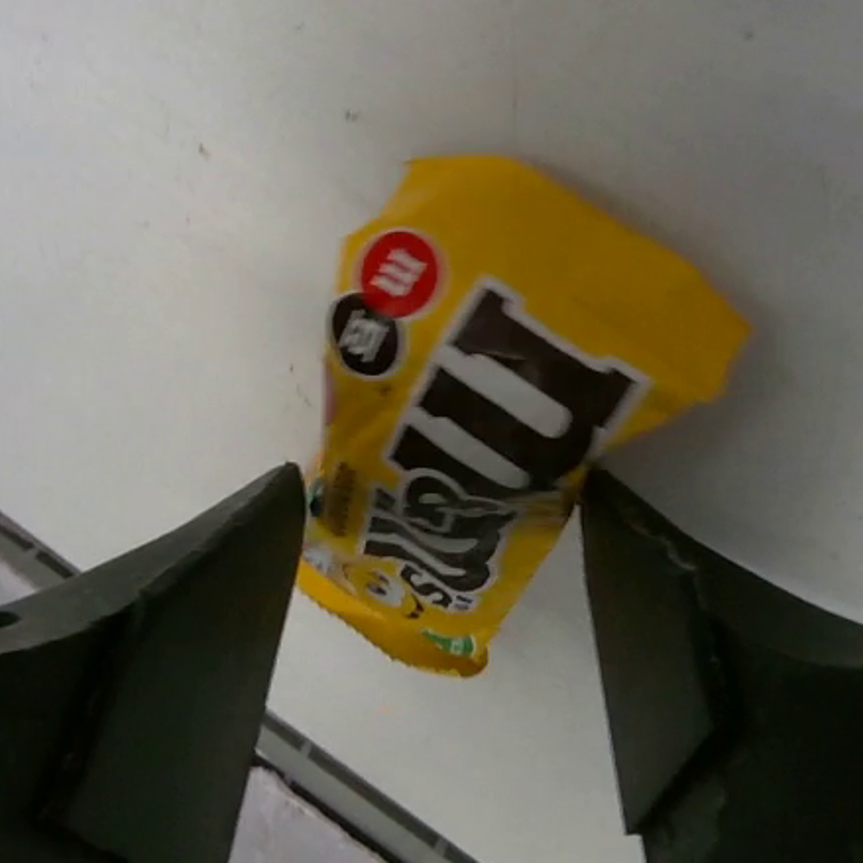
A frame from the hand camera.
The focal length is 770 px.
object width the yellow packet at (510, 333) - 4.8 cm
lens-to-yellow packet at (510, 333) distance - 10.8 cm
